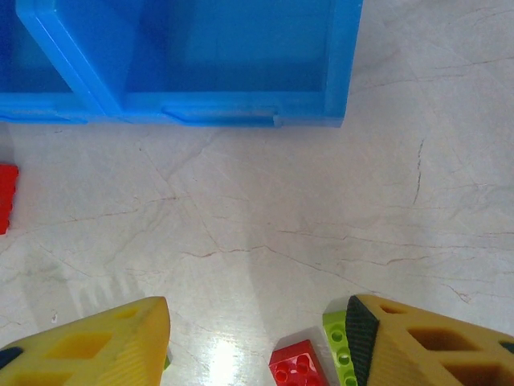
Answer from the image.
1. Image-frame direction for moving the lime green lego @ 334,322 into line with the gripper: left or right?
left
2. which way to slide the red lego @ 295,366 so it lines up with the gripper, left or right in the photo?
left
